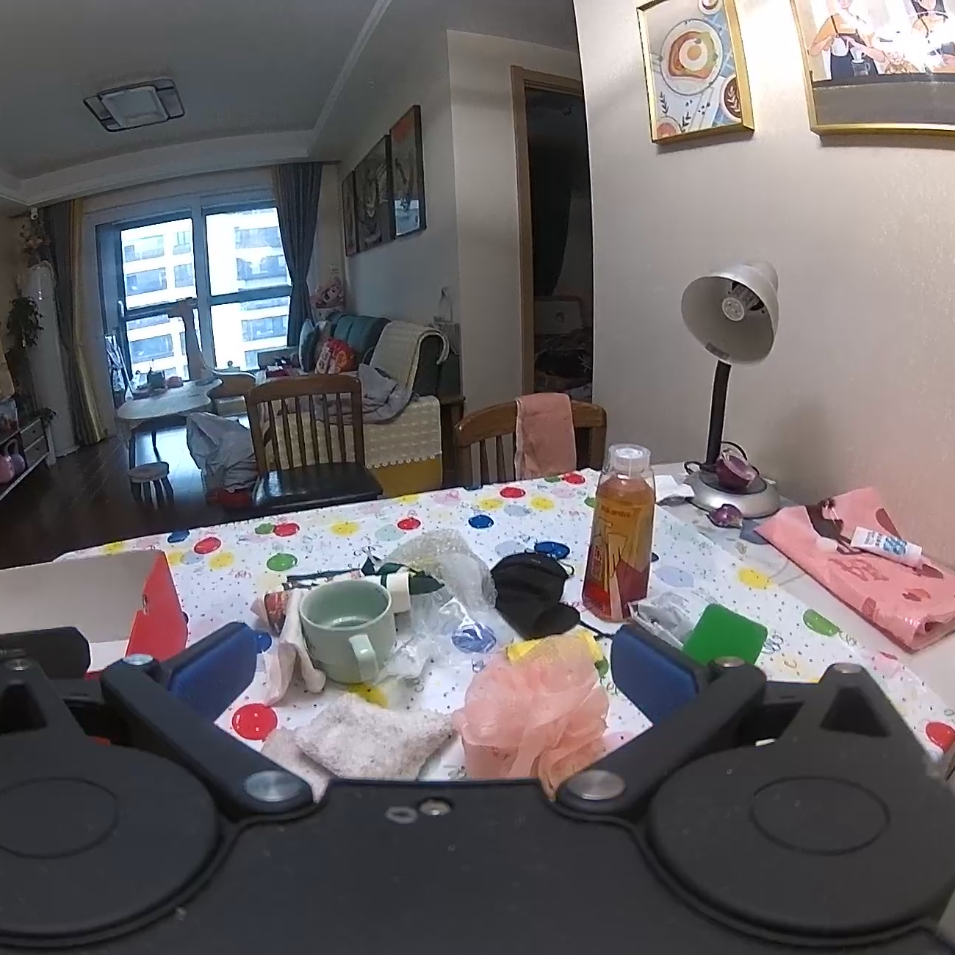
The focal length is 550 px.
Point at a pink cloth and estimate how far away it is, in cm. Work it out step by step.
Pixel: (543, 439)
Edge pixels: (515, 436), (574, 436)
Apparent size = 574 − 515 = 59 px
True size ≈ 15.5 cm
Depth = focal length × true size / apparent size = 550 × 15.5 / 59 = 144.5 cm
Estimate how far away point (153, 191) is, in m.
3.825
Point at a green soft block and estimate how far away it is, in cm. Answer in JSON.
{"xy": [723, 631], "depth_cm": 43.5}
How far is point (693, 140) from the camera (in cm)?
86.3
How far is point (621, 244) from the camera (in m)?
1.197
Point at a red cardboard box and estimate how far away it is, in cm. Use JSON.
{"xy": [119, 598], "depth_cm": 52.6}
